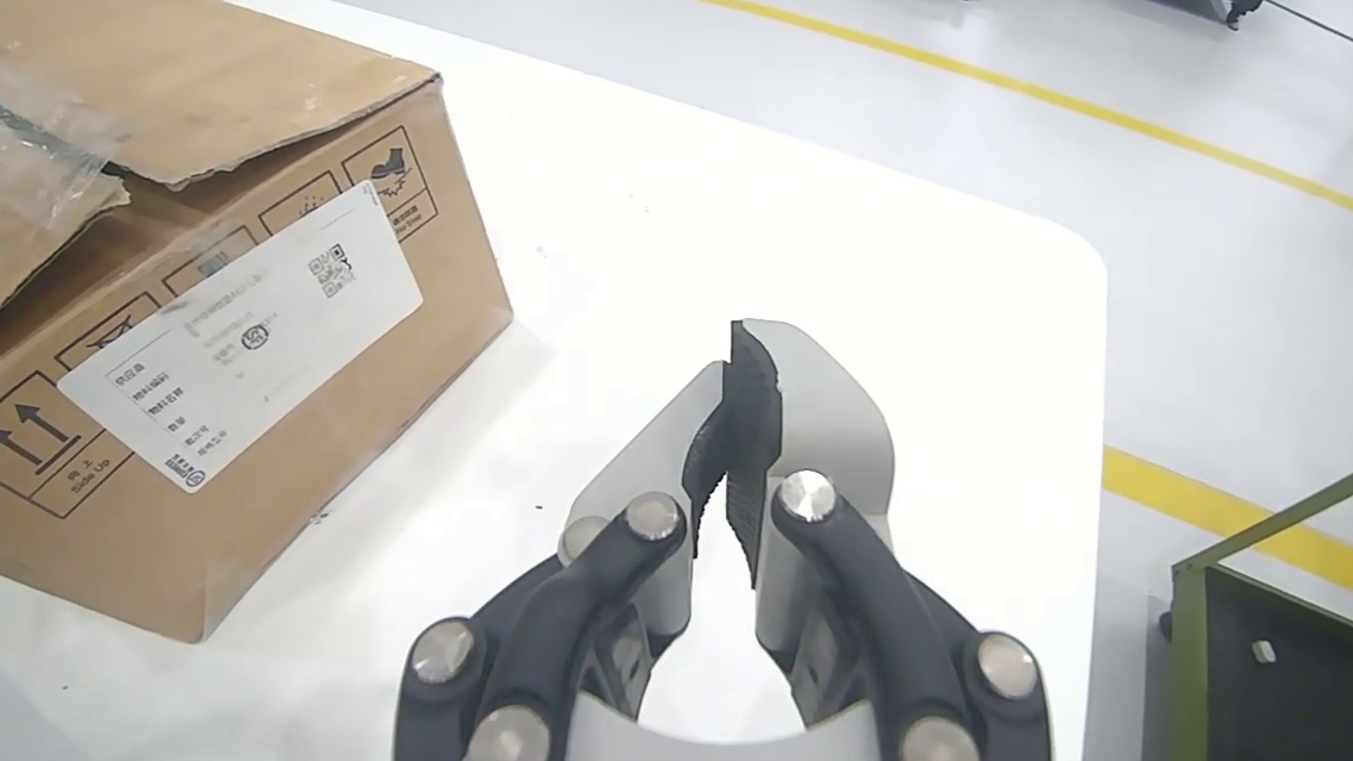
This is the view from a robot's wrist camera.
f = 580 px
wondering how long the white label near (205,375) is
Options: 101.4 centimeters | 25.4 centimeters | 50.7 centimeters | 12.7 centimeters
12.7 centimeters
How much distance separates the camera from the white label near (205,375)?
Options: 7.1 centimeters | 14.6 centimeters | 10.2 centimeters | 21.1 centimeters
21.1 centimeters
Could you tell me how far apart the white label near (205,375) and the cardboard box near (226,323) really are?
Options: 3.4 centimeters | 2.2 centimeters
2.2 centimeters
